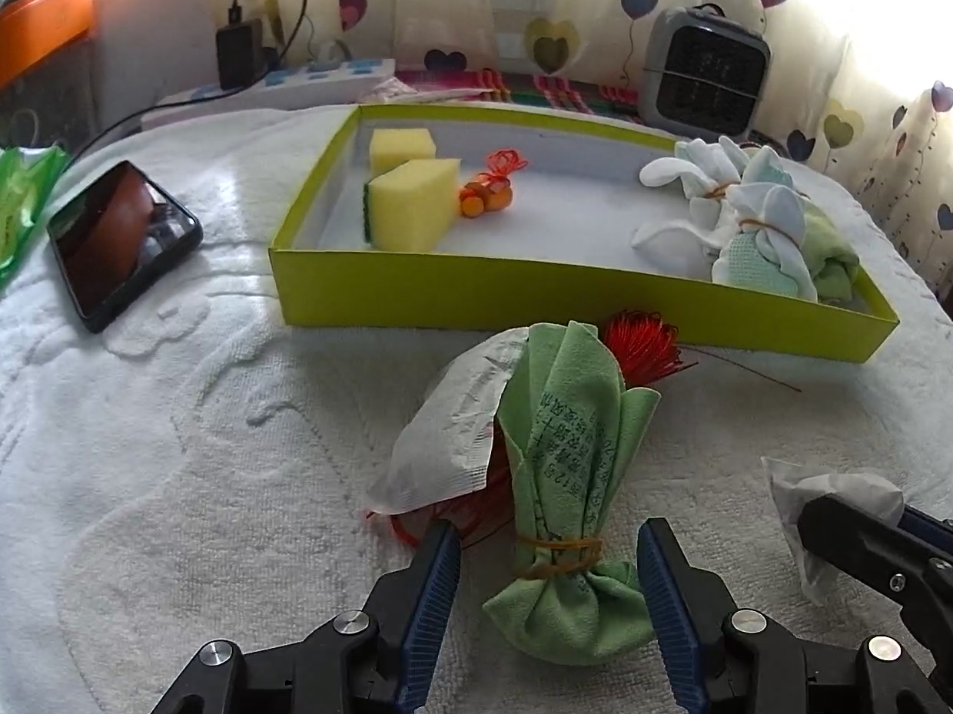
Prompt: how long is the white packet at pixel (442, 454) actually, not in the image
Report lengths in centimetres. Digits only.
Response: 5.7

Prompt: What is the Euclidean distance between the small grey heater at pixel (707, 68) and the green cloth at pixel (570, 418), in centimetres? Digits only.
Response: 39.6

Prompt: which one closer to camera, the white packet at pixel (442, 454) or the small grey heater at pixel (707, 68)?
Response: white packet

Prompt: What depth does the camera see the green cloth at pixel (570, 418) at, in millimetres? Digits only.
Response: 117

